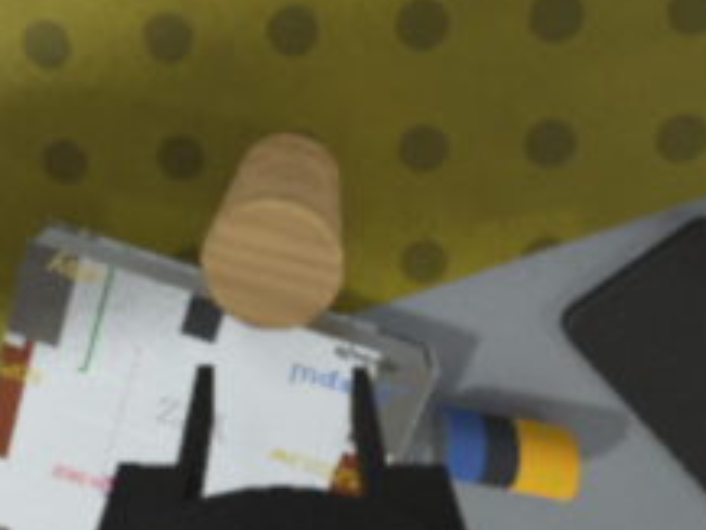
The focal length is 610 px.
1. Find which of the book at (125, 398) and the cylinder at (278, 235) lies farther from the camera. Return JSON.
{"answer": "book"}
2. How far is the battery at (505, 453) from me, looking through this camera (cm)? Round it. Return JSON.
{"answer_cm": 26}
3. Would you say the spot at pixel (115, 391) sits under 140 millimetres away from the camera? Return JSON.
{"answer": false}
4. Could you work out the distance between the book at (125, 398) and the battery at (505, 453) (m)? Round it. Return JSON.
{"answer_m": 0.15}
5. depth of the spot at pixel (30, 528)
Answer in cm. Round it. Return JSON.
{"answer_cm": 28}
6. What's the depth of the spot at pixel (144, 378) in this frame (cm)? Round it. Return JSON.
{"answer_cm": 25}
